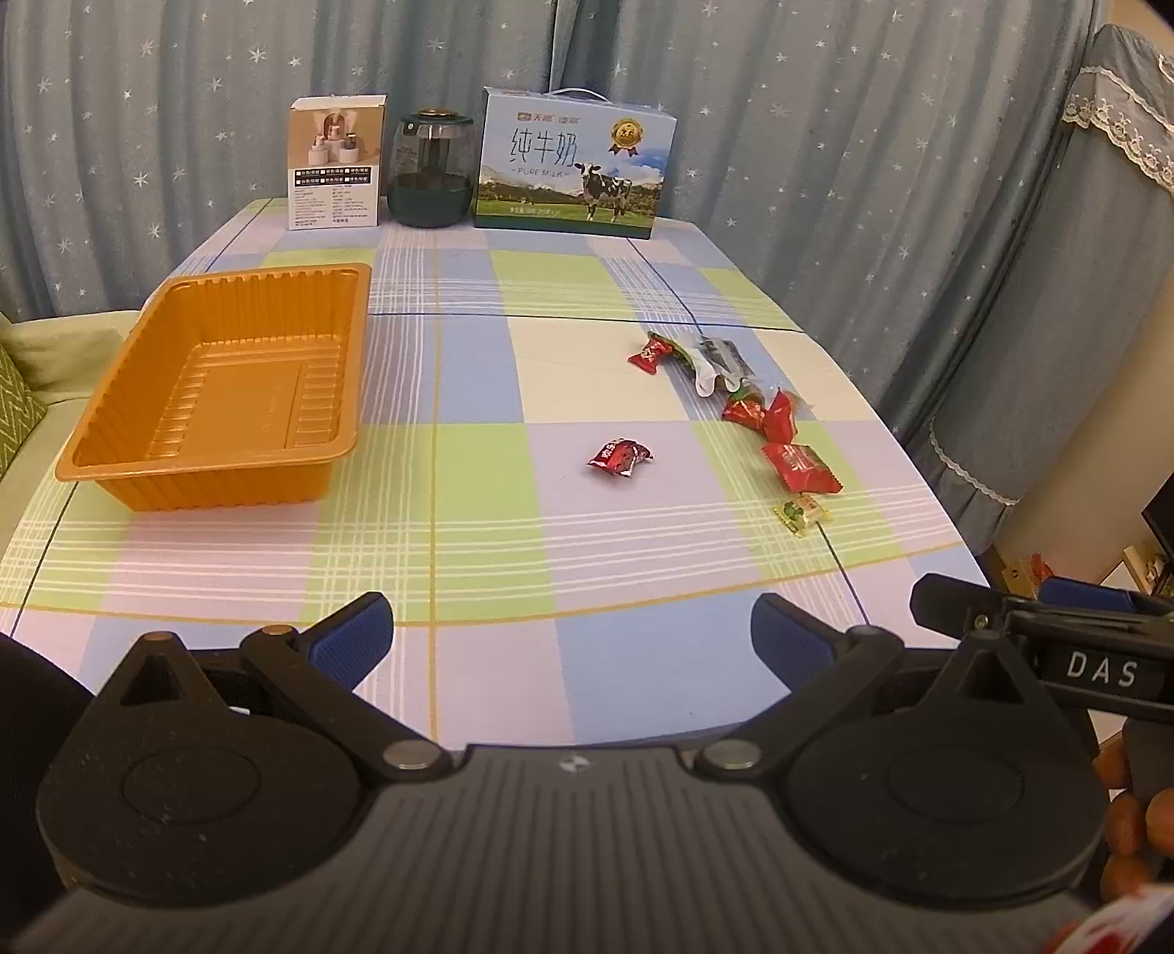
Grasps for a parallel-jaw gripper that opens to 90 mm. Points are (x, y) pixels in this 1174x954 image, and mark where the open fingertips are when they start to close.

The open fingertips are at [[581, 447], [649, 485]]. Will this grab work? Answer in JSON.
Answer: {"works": true}

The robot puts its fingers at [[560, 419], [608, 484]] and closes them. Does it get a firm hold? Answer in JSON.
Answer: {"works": false, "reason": "slips"}

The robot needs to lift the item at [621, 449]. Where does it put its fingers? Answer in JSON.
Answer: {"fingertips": [[594, 446], [646, 479]]}

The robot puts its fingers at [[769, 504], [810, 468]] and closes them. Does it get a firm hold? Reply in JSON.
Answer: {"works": true}

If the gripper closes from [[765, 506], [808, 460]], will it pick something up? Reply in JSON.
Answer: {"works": true}

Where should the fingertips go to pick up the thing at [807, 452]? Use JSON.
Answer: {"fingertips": [[756, 451], [830, 519]]}

